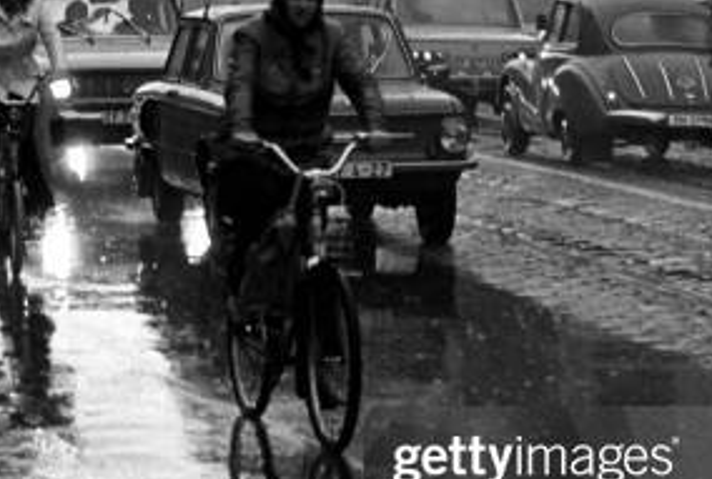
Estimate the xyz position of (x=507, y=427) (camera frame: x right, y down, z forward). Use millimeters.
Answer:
(541, 671, 12081)

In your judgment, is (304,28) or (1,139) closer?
(304,28)

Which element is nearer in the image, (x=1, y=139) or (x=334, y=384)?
(x=334, y=384)

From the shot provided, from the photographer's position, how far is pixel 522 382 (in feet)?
44.3

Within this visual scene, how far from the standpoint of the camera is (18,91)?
1814cm

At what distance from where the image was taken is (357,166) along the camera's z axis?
2018 centimetres

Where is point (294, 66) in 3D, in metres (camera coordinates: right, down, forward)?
(-0.22, -0.63, 12.35)

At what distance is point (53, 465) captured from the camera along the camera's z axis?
1102 centimetres

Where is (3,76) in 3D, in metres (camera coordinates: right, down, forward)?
(-1.90, -0.88, 18.15)

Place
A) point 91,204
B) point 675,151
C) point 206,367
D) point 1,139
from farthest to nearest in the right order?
point 675,151 > point 91,204 > point 1,139 > point 206,367

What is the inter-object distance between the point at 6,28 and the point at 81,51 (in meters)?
10.7

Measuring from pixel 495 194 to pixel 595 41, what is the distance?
4.85 metres

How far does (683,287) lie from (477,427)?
240 inches

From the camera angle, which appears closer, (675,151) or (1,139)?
(1,139)

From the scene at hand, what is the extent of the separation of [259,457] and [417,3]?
88.6 ft

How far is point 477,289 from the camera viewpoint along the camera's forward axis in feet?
58.3

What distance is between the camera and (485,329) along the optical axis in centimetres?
1565

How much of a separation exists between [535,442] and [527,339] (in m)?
3.53

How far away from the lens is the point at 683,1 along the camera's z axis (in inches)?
1206

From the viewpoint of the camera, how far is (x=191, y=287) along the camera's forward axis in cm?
1754

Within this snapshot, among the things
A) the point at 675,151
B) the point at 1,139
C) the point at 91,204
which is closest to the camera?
the point at 1,139

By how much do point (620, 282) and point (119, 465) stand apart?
25.0 ft

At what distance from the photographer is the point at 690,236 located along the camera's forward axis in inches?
857
